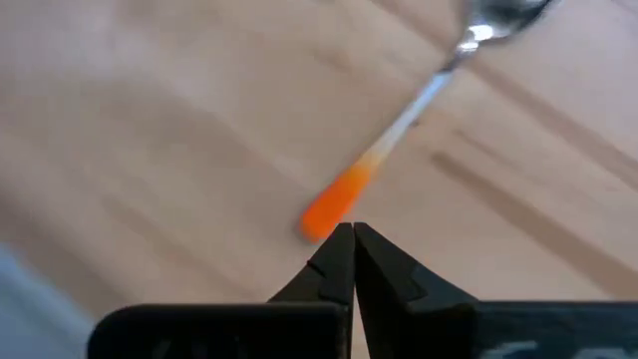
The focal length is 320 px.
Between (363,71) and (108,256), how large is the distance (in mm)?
159

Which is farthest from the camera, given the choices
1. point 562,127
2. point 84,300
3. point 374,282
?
point 84,300

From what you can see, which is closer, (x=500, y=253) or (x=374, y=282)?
(x=374, y=282)

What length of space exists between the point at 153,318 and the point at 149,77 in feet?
0.516

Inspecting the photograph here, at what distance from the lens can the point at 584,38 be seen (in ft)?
0.468

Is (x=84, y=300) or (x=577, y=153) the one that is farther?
(x=84, y=300)

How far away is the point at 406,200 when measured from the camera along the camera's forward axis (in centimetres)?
15.3

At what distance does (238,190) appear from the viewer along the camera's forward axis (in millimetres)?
159

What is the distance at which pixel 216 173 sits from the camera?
0.524 ft

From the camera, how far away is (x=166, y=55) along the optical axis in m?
0.158

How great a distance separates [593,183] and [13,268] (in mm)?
280

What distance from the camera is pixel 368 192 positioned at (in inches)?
6.07

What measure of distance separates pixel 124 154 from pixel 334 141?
0.107 metres

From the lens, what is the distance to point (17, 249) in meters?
0.169

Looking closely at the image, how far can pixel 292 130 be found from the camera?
15.5cm

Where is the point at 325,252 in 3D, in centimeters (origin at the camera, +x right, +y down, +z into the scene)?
(0.0, 1.8, 8.0)

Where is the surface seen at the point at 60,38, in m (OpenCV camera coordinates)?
(-0.134, -0.072, 0.162)

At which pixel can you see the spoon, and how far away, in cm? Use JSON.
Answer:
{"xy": [344, 199], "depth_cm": 15.4}
